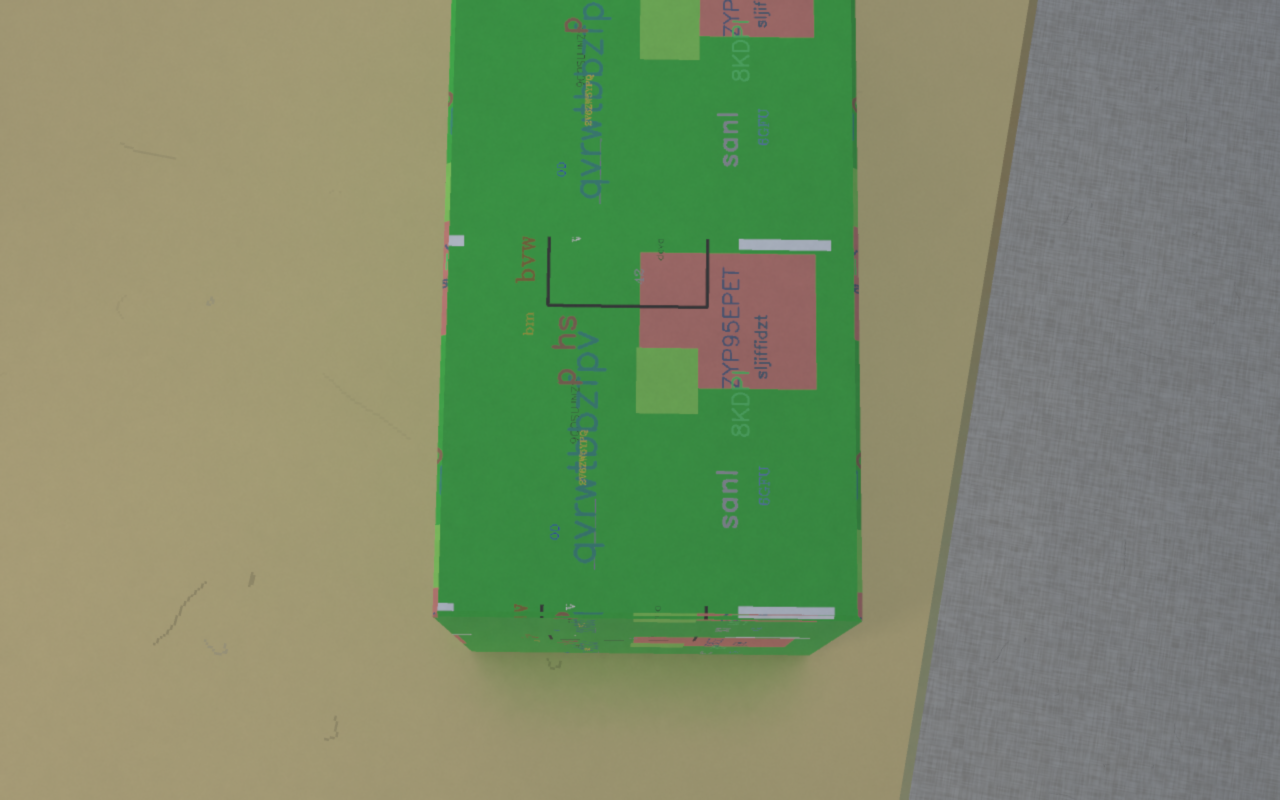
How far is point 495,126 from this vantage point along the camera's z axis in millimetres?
294

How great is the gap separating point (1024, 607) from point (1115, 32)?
0.38m

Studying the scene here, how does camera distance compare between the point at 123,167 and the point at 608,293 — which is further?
the point at 123,167

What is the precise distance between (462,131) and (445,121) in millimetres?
86

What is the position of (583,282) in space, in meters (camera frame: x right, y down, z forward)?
(-0.008, -0.017, 0.289)

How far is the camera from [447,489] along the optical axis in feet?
0.93

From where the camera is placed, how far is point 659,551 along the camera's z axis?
0.28 metres

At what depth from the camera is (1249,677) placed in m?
1.17

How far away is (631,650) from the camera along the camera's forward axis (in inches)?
13.75

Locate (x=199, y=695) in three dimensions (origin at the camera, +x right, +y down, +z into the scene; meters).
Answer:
(-0.081, 0.054, 0.356)

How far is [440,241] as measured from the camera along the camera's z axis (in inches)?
14.69

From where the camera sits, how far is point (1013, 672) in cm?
116.6

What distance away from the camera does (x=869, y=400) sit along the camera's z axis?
1.208 feet

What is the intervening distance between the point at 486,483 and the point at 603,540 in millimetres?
19

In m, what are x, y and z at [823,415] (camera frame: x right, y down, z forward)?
(0.027, 0.002, 0.286)

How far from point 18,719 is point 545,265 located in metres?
0.14

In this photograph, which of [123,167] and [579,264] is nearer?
[579,264]

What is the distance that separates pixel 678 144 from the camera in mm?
293

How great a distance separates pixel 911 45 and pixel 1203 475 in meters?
0.87

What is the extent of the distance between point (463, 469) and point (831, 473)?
0.05 meters

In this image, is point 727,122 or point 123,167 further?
point 123,167
